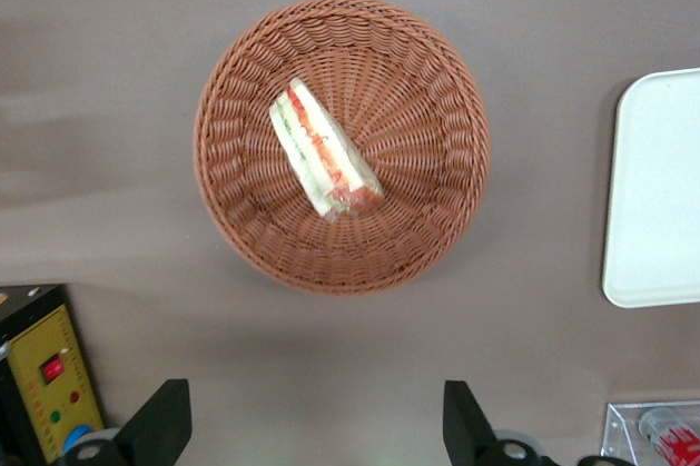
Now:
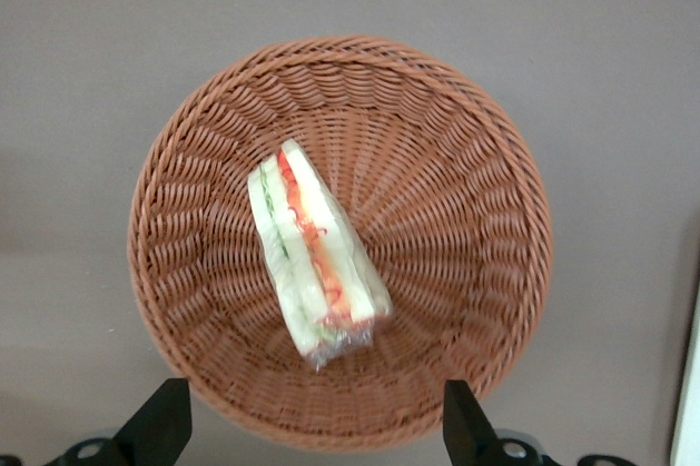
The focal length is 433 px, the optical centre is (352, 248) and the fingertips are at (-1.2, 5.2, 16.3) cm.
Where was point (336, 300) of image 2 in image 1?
[338, 180]
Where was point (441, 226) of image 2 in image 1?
[412, 128]
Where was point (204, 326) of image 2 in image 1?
[253, 222]
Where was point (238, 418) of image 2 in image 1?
[286, 280]
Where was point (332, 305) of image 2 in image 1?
[336, 183]
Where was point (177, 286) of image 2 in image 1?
[231, 195]
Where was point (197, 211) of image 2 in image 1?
[236, 140]
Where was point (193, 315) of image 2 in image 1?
[245, 214]
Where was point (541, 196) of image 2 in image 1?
[476, 95]
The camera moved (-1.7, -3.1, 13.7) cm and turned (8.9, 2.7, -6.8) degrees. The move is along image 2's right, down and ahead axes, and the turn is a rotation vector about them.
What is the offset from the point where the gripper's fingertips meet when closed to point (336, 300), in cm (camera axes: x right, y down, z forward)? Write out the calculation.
Same point in image 1: (338, 180)
Lens distortion: small
Corrected for the turn = (338, 180) rotated by (-8.9, -2.7, 6.8) degrees = (322, 245)
Parallax in y = 245 - 300 = -55 px
Pixels from centre = 245 - 248 = -3 px
Depth = (focal length * move down - pixels from centre * move ahead) / parallax = (433 * (-3.1) - (-3) * 13.7) / (-55) = (-1342.3 - (-41.1)) / (-55) = -1301.2 / (-55) = 23.7 cm
Right of the camera = (x - centre x) * depth / focal length = (336 - 352) * 23.7 / 433 = -0.9 cm
Down from the camera = (y - centre y) * depth / focal length = (300 - 248) * 23.7 / 433 = 2.8 cm
From the fingertips = (right, down, depth) - fingertips = (-0.9, 2.8, 23.7) - (-1.2, 5.2, 16.3) = (0.3, -2.4, 7.4) cm
Would the fingertips close on that exact spot? no
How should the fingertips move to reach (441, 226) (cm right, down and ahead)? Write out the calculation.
Same point in image 1: (412, 128)
Lens distortion: small
Corrected for the turn = (412, 128) rotated by (-8.9, -2.7, 6.8) degrees = (399, 205)
Parallax in x = 399 - 441 = -42 px
Pixels from centre = 399 - 352 = 47 px
Depth = (focal length * move right - pixels from centre * move ahead) / parallax = (433 * (-1.7) - 47 * 13.7) / (-42) = (-736.1 - 643.9) / (-42) = -1380 / (-42) = 32.9 cm
Right of the camera = (x - centre x) * depth / focal length = (441 - 352) * 32.9 / 433 = 6.8 cm
Down from the camera = (y - centre y) * depth / focal length = (226 - 248) * 32.9 / 433 = -1.7 cm
From the fingertips = (right, down, depth) - fingertips = (6.8, -1.7, 32.9) - (-1.2, 5.2, 16.3) = (8.0, -6.9, 16.6) cm
Would the fingertips close on that exact spot? no
